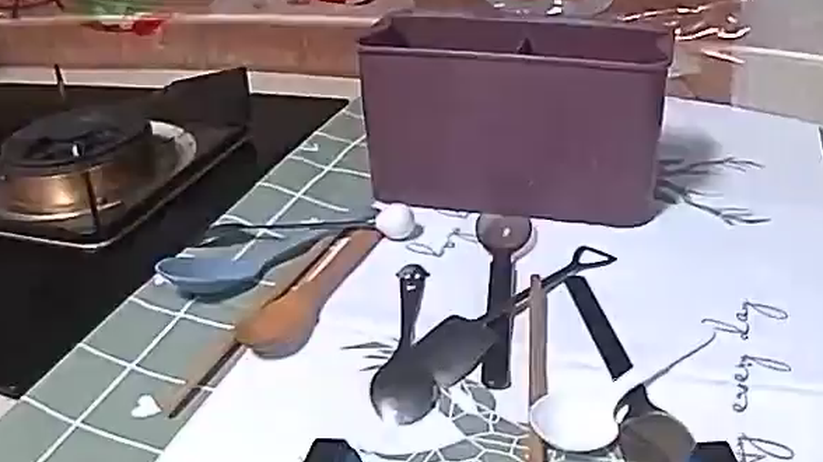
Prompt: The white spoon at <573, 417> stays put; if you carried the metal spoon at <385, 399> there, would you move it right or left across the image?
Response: Right.

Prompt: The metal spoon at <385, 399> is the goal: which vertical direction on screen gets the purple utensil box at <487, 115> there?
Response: Down.

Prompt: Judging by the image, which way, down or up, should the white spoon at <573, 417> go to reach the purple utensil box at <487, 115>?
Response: Up.

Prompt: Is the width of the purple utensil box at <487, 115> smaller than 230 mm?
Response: Yes.

